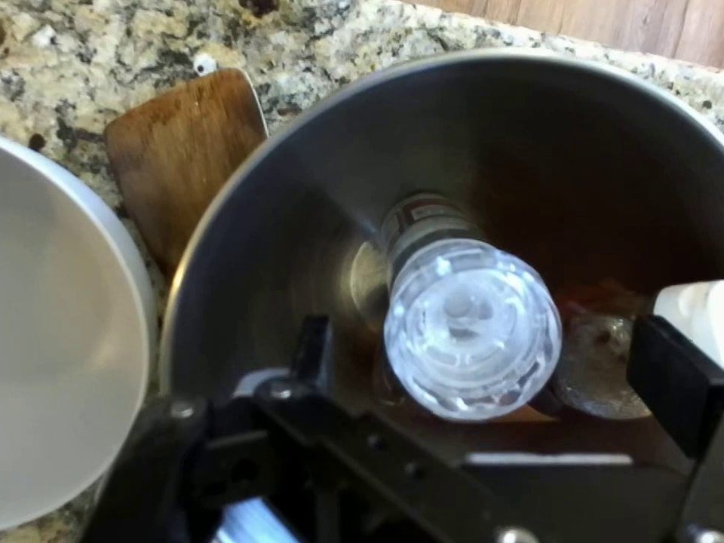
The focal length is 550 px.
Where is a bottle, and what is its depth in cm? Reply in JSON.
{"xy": [473, 329], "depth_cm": 17.3}
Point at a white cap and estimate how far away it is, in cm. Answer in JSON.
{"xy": [704, 308], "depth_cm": 17.0}
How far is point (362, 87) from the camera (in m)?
0.142
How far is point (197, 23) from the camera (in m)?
0.251
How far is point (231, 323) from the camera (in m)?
0.193
